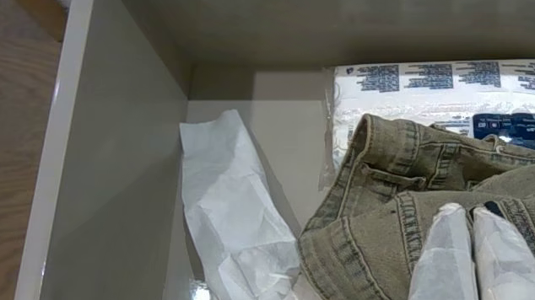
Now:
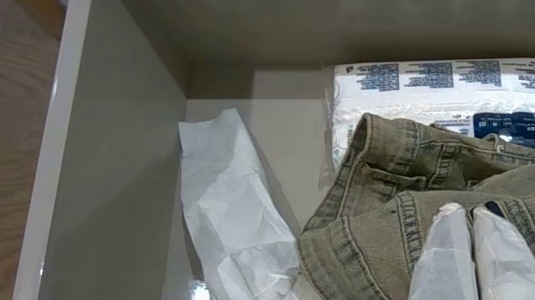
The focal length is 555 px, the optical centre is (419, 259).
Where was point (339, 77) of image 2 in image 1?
[339, 79]
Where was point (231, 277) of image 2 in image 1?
[232, 277]
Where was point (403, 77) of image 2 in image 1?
[403, 79]
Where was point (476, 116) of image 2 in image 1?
[475, 117]
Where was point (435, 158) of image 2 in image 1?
[435, 159]
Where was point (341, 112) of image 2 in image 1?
[341, 113]
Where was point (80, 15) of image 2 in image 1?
[82, 17]
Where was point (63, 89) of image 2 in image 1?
[65, 90]
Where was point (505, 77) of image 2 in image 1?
[504, 79]
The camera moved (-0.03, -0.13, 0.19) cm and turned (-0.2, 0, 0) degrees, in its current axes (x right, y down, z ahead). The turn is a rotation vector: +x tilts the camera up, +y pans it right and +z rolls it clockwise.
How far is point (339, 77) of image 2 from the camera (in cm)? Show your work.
In image 1: (339, 79)
Lens distortion: small
Without the rotation = (339, 79) rotated by (0.2, 0, 0) degrees = (339, 77)
Parallax in x = 339 - 339 = 0 px, too small to triangulate
Estimated depth ≈ 48.3 cm
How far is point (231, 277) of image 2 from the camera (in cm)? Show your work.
In image 1: (232, 277)
Lens distortion: small
Without the rotation = (232, 277) rotated by (0.2, 0, 0) degrees = (232, 275)
Parallax in y = 275 - 277 = -2 px, too small to triangulate
Estimated depth ≈ 40.5 cm
